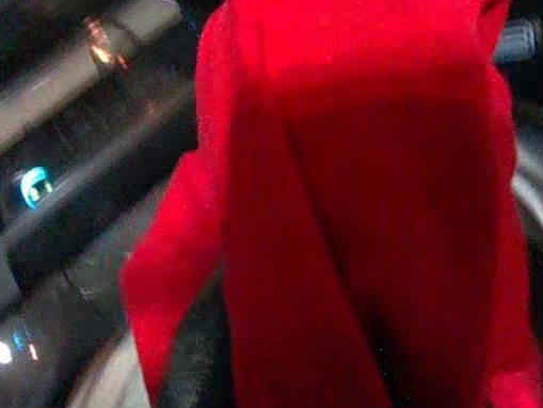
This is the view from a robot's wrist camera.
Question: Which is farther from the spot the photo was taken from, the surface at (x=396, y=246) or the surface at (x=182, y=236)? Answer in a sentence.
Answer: Comparing the surface at (x=182, y=236) and the surface at (x=396, y=246), the more distant object is the surface at (x=182, y=236).

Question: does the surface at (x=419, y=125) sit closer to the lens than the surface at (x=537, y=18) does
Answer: yes

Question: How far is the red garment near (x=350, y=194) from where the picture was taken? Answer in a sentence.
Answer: Judging by eye, the red garment near (x=350, y=194) is 6.0 cm from the camera.

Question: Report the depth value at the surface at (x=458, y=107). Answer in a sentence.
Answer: Relative to the camera, the surface at (x=458, y=107) sits at a depth of 5.6 cm.

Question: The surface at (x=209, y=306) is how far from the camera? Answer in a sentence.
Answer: Seen from the camera, the surface at (x=209, y=306) lies at a depth of 6.5 cm.

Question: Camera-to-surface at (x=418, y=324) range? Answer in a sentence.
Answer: The picture puts the surface at (x=418, y=324) at a depth of 6.3 cm.

